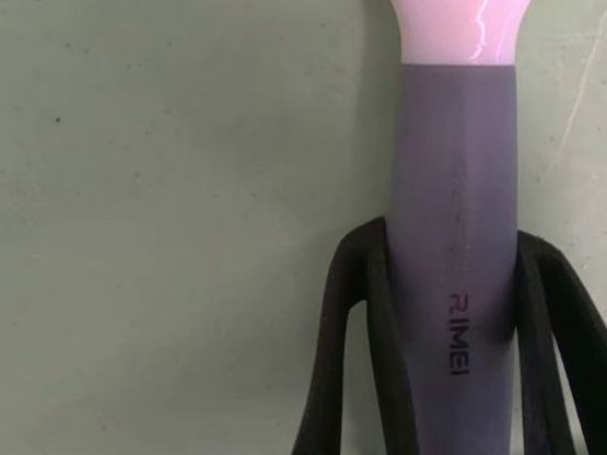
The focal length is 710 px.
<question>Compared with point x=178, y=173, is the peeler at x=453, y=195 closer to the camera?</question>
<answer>Yes</answer>
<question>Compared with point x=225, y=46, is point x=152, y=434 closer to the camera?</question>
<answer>No</answer>
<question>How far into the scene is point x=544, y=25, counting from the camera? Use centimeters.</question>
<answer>11.2</answer>
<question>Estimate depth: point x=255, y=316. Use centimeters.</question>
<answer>13.1</answer>
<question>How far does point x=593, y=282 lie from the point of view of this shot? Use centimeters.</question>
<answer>12.4</answer>
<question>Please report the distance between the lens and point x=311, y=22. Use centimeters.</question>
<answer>11.5</answer>
